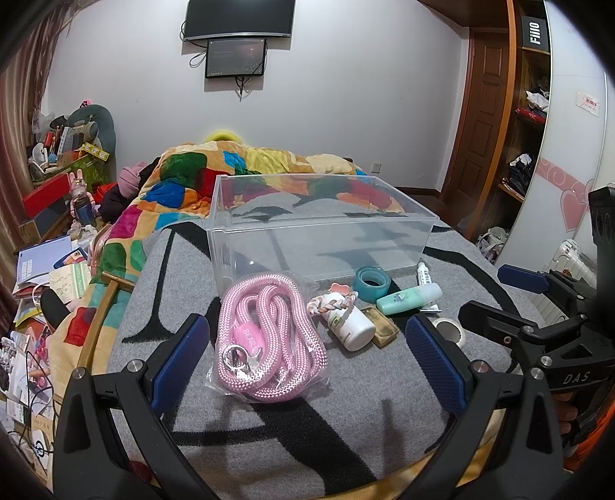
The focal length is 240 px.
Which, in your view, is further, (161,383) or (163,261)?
(163,261)

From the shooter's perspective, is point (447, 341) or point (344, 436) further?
point (344, 436)

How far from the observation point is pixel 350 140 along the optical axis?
180.4 centimetres

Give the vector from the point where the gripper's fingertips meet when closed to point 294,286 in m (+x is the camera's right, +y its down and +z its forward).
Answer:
(-0.012, -0.001, 0.083)

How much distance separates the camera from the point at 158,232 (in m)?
0.34

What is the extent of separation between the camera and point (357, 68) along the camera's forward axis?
141.5cm

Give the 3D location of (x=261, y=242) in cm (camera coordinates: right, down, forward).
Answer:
(-4.1, -0.6, 20.3)

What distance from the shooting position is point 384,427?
0.404 ft

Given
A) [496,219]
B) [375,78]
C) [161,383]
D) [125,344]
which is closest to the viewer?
[161,383]

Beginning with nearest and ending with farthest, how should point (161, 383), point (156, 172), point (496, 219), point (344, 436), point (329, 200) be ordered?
1. point (161, 383)
2. point (344, 436)
3. point (329, 200)
4. point (156, 172)
5. point (496, 219)

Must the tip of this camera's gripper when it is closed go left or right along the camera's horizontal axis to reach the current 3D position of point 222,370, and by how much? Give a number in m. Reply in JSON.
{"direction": "left", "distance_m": 0.057}

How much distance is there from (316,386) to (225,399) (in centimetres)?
6.7

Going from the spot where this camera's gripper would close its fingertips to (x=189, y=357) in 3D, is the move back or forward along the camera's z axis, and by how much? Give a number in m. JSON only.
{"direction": "back", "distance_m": 0.048}

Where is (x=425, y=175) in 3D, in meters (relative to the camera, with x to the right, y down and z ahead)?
(1.258, -0.788, 2.220)

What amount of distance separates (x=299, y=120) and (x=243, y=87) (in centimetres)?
50.1

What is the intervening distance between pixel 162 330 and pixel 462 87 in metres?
2.77

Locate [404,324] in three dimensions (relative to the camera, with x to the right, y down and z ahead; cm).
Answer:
(9.3, 7.3, 20.6)

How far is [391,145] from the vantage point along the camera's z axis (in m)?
1.92

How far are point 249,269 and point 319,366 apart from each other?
11.2cm

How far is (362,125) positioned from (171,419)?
2.06m

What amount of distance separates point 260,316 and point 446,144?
8.776 ft

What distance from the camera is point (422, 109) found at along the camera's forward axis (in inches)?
68.39

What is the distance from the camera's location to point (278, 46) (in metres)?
1.19

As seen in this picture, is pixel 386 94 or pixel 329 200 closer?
pixel 329 200

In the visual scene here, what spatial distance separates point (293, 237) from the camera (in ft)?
0.69

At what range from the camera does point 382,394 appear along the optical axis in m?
0.15

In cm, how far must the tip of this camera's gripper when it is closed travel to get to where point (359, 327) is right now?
6.1
